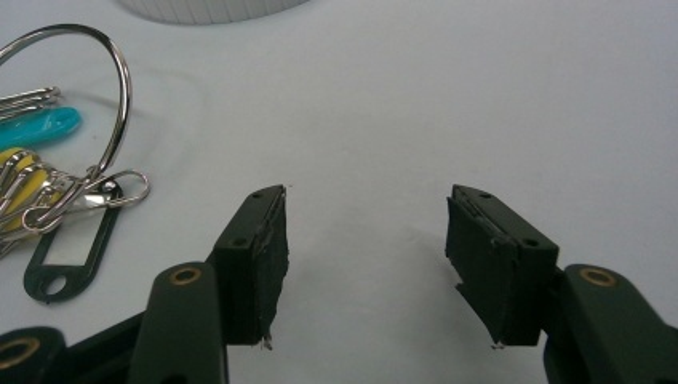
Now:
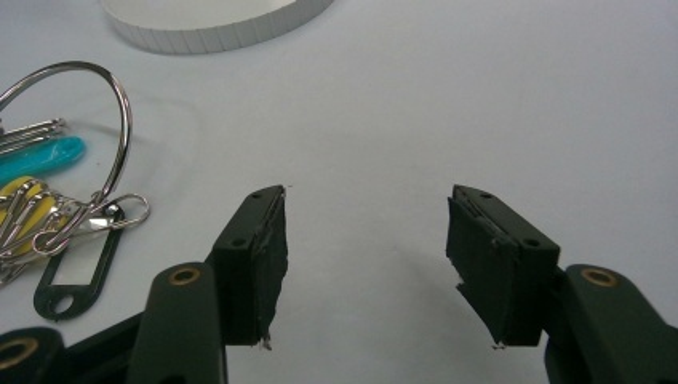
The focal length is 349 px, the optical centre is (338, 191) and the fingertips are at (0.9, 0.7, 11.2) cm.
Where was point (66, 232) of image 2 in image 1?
[59, 209]
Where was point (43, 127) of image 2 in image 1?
[37, 95]
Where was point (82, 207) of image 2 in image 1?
[76, 182]
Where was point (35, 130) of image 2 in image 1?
[28, 98]
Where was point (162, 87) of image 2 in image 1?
[164, 57]
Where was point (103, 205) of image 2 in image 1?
[99, 181]
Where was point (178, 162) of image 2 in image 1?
[180, 138]
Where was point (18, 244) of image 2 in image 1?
[6, 219]
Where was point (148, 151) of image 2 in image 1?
[148, 125]
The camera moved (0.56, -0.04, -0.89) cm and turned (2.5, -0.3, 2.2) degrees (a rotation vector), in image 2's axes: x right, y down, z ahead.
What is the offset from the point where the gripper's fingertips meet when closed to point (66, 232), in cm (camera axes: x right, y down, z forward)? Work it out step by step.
Match in image 1: (59, 209)
Lens distortion: small
With the camera's turn undone = (59, 209) rotated by (-2.5, 0.3, -2.2) degrees = (62, 235)
Disparity in x = 62 - 66 = -4 px, too small to triangulate
Depth ≈ 12.7 cm
Right of the camera = (x - centre x) * depth / focal length = (66 - 338) * 12.7 / 349 = -9.9 cm
Down from the camera = (y - centre y) * depth / focal length = (232 - 191) * 12.7 / 349 = 1.5 cm
Offset = (right, down, depth) - fingertips = (-9.9, 1.5, 12.7) - (0.9, 0.7, 11.2) = (-10.8, 0.8, 1.5) cm
If I closed now, would that point be between the fingertips? no
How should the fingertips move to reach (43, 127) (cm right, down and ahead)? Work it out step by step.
Match in image 1: (37, 95)
Lens distortion: small
With the camera's turn undone = (37, 95) rotated by (-2.5, 0.3, -2.2) degrees = (40, 123)
Disparity in y = 123 - 127 = -4 px, too small to triangulate
Depth ≈ 16.7 cm
Right of the camera ≈ -14.3 cm
Down from the camera ≈ -3.1 cm
Offset = (right, down, depth) - fingertips = (-14.3, -3.1, 16.7) - (0.9, 0.7, 11.2) = (-15.2, -3.8, 5.5) cm
If I closed now, would that point be between the fingertips? no
